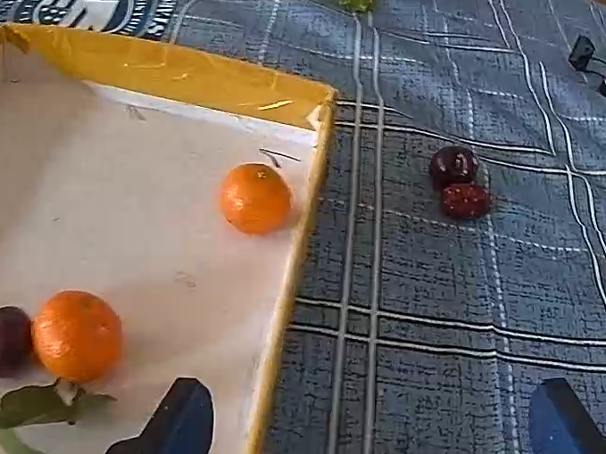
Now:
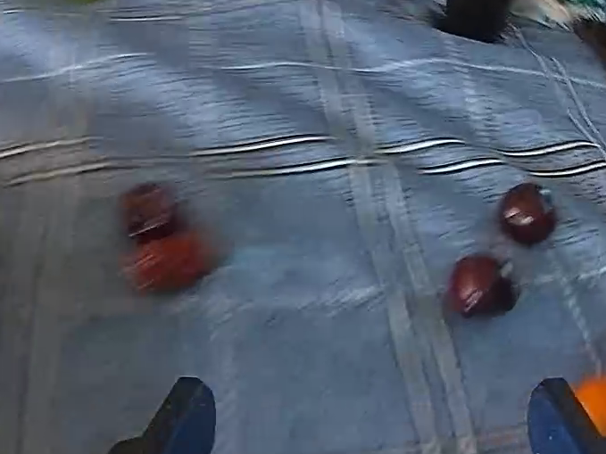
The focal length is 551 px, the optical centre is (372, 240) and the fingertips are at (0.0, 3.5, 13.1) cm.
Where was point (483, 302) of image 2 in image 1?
out of view
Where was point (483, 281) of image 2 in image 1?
out of view
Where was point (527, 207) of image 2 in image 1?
out of view
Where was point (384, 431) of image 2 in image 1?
[589, 329]
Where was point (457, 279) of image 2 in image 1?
out of view
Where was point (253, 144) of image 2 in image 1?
[503, 145]
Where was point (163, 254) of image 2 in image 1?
[466, 193]
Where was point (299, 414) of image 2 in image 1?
[544, 307]
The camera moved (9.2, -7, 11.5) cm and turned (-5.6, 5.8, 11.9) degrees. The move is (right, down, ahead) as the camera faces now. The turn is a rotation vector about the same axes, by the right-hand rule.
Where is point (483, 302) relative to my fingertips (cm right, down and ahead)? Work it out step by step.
Match in image 1: out of view, so can't triangulate
Estimated depth: about 21.5 cm
Right of the camera = (x - centre x) * depth / focal length = (483 - 372) * 21.5 / 551 = 4.3 cm
Down from the camera = (y - centre y) * depth / focal length = (302 - 240) * 21.5 / 551 = 2.4 cm
From the fingertips = (right, down, depth) - fingertips = (4.3, 2.4, 21.5) - (0.0, 3.5, 13.1) = (4.3, -1.1, 8.4) cm
Would the fingertips close on that exact spot? no
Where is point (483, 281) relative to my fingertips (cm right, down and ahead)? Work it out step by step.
Match in image 1: out of view, so can't triangulate
Estimated depth: about 21.5 cm
Right of the camera = (x - centre x) * depth / focal length = (483 - 372) * 21.5 / 551 = 4.3 cm
Down from the camera = (y - centre y) * depth / focal length = (281 - 240) * 21.5 / 551 = 1.6 cm
From the fingertips = (right, down, depth) - fingertips = (4.3, 1.6, 21.5) - (0.0, 3.5, 13.1) = (4.3, -1.9, 8.4) cm
Would the fingertips close on that exact spot? no
